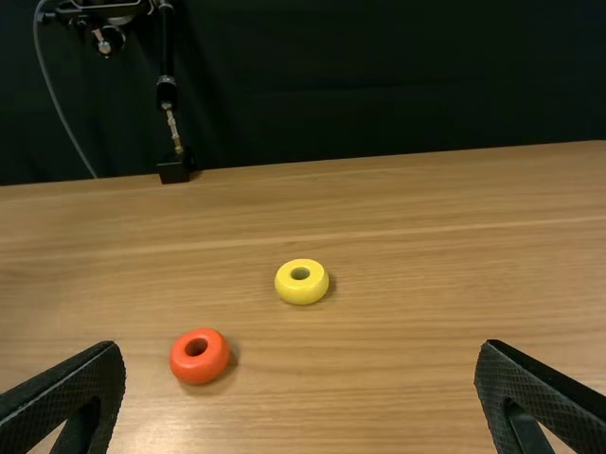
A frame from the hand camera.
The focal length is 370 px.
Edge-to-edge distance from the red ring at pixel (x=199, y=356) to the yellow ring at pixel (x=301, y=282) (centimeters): 6.6 centimetres
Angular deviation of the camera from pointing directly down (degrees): 58 deg
